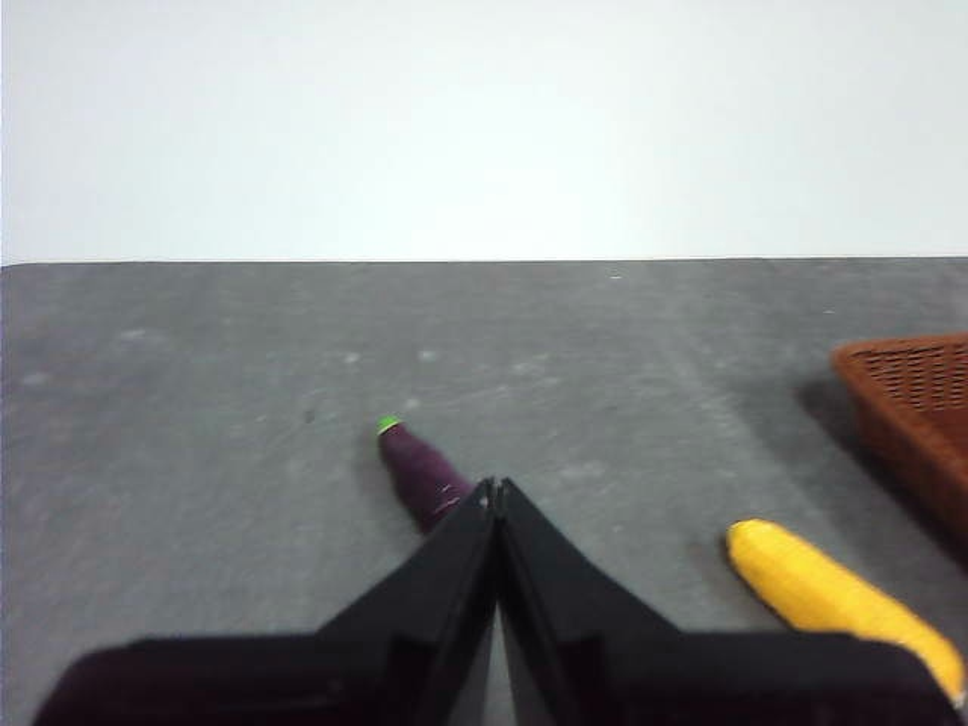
The sideways correction needed to align the end effector with the oblong yellow vegetable is 167 millimeters to the right.
On the wrist cam picture, the oblong yellow vegetable is away from where the fingers aim, vertically, by 167 millimeters down.
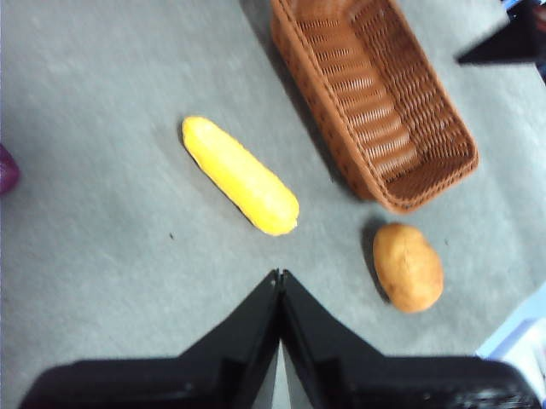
The sideways correction needed to align the end effector with the oblong yellow vegetable at <249, 183> is 26 millimeters to the left.
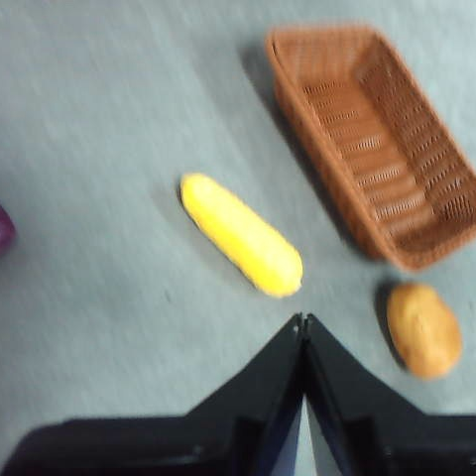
The sideways correction needed to align the end effector with the potato at <424, 329> is 111 millimeters to the right.
